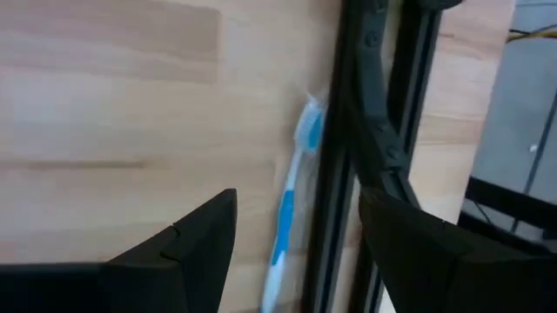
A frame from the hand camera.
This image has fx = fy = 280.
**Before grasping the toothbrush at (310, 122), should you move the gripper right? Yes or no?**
yes

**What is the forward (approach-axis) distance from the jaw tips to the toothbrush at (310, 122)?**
96 millimetres

